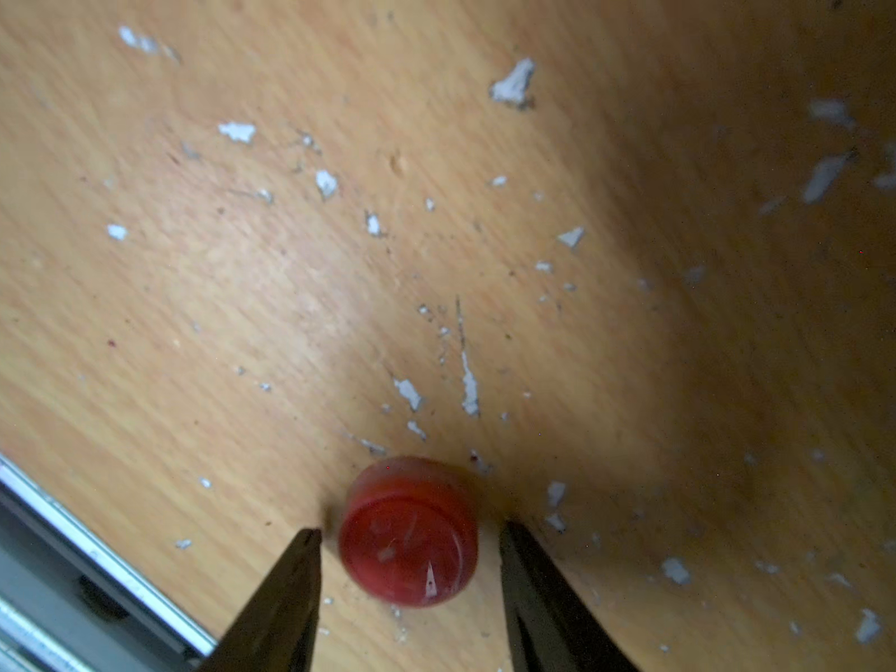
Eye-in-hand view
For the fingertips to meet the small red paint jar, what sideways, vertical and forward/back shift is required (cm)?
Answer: 0.1 centimetres right / 1.3 centimetres up / 0.6 centimetres back
